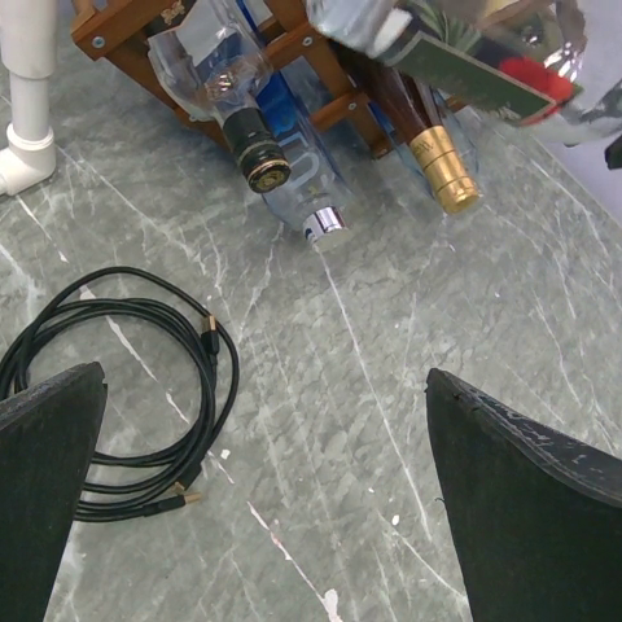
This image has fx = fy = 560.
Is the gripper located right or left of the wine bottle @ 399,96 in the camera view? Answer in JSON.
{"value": "left"}
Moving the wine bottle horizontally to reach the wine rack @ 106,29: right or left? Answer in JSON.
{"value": "left"}
